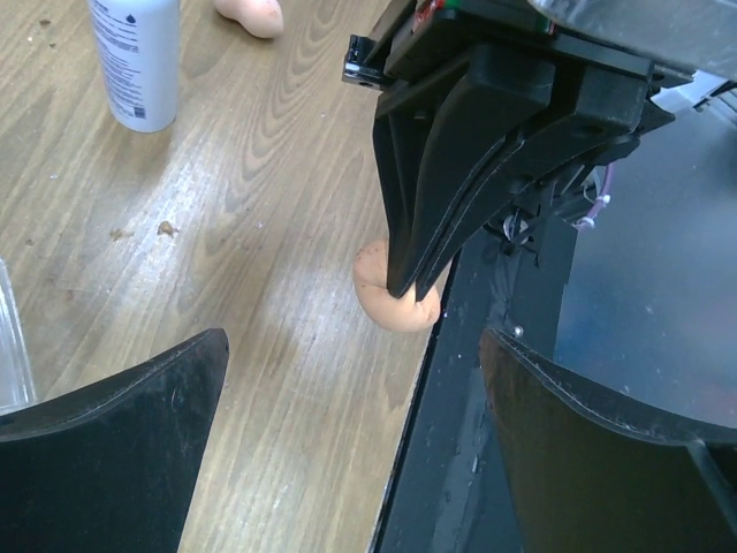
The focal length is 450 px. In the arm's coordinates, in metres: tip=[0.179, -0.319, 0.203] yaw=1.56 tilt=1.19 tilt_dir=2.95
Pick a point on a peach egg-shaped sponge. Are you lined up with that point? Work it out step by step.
Peach egg-shaped sponge: at (405, 313)
Spot straight below the gripper: (256, 375)
Offset right in the image ≈ 0.042 m
Offset up in the image ≈ 0.019 m
Image right, in the arm's axes = (cos(yaw), sin(yaw)) = (cos(1.56), sin(1.56)) = (0.011, 1.000)
Image up, in the arm's axes = (-sin(yaw), cos(yaw)) = (-1.000, 0.011)
Move = offset right · image right + offset up · image up = 0.042 · (0.011, 1.000) + 0.019 · (-1.000, 0.011) = (-0.019, 0.042) m
Target = tip + move = (0.179, -0.319) + (-0.019, 0.042) = (0.160, -0.277) m
Length of the move = √((-0.019)² + 0.042²) = 0.046 m
Lined up (within 0.02 m)? 0.046 ≥ 0.02, so no
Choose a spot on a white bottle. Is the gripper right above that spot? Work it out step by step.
White bottle: at (136, 31)
Spot straight below the gripper: (256, 375)
Offset right in the image ≈ -0.090 m
Offset up in the image ≈ 0.162 m
Image right, in the arm's axes = (cos(yaw), sin(yaw)) = (cos(1.56), sin(1.56)) = (0.011, 1.000)
Image up, in the arm's axes = (-sin(yaw), cos(yaw)) = (-1.000, 0.011)
Move = offset right · image right + offset up · image up = -0.090 · (0.011, 1.000) + 0.162 · (-1.000, 0.011) = (-0.163, -0.088) m
Target = tip + move = (0.179, -0.319) + (-0.163, -0.088) = (0.016, -0.407) m
Length of the move = √((-0.163)² + (-0.088)²) = 0.185 m
Lined up (within 0.02 m)? 0.185 ≥ 0.02, so no
